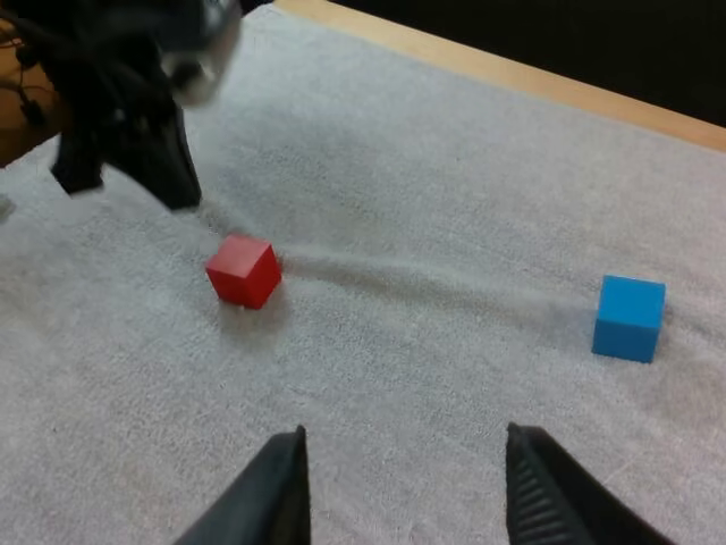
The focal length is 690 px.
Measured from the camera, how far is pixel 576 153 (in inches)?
24.35

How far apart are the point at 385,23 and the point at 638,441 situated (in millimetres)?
580

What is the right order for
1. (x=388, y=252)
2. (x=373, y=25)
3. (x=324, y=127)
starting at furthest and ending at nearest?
(x=373, y=25) > (x=324, y=127) > (x=388, y=252)

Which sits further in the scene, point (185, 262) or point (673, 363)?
point (185, 262)

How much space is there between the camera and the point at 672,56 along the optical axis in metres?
0.73

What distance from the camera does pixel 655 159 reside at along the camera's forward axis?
0.60 m

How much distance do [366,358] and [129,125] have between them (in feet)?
0.74

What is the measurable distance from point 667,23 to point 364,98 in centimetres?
35.4

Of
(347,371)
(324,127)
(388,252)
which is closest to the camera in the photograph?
(347,371)

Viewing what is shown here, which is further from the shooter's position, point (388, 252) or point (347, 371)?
point (388, 252)

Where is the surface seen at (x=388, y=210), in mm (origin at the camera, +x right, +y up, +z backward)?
(15, 64, -606)

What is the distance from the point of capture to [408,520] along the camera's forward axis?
1.391ft

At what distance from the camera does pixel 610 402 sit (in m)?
0.46

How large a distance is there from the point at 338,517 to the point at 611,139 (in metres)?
0.41

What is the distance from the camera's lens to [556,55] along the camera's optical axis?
75.6 cm

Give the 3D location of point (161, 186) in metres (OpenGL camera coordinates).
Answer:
(-0.133, 0.061, -0.439)

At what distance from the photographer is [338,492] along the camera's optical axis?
0.44 metres

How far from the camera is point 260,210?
632 millimetres

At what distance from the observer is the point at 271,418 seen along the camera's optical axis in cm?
48.6

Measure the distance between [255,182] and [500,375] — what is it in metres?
0.31

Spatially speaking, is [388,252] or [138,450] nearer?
[138,450]

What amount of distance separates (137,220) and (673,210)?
0.47m

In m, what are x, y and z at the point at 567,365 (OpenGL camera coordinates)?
(0.135, -0.057, -0.479)
